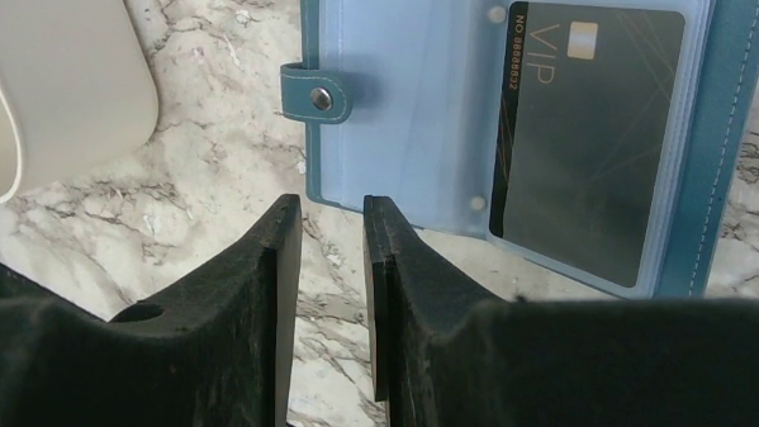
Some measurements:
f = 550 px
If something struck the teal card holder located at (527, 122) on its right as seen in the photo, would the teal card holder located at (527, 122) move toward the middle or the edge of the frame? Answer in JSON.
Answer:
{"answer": "the middle"}
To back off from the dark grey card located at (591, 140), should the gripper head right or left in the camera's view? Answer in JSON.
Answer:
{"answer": "left"}
